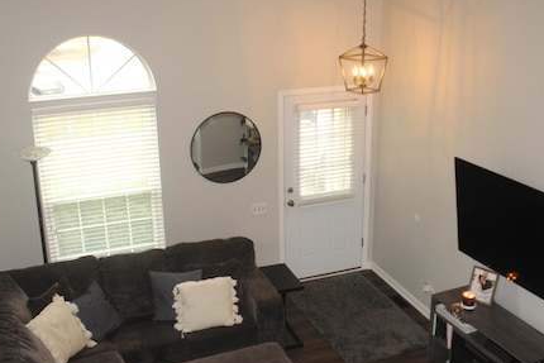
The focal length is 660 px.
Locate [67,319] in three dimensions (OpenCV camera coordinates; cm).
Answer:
(-158, 107, 517)

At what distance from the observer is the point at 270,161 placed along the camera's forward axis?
677 centimetres

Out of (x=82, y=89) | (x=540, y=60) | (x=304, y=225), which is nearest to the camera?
(x=540, y=60)

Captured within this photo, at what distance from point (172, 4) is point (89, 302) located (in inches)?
106

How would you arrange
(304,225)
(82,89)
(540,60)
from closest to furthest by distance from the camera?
1. (540,60)
2. (82,89)
3. (304,225)

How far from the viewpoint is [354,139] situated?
7061 mm

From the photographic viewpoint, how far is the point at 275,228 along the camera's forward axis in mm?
6997

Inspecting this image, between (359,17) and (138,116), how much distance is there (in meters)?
2.41

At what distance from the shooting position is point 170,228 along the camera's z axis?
653cm

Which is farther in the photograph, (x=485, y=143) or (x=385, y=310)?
(x=385, y=310)

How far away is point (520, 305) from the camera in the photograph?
16.8 feet

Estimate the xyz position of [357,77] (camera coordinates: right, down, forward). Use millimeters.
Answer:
(716, -868, 5487)

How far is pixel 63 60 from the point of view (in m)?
5.89

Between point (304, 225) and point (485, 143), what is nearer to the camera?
point (485, 143)

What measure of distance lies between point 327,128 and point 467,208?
6.46 feet

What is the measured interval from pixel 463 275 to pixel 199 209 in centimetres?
262

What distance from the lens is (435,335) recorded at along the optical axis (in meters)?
5.60

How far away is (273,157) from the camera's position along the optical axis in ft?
22.2

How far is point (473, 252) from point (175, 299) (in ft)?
8.42

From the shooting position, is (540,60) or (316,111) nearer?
(540,60)

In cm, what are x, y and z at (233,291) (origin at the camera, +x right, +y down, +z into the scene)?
(-33, 96, 575)

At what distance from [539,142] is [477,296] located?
1433mm

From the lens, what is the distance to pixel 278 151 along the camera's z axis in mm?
6759
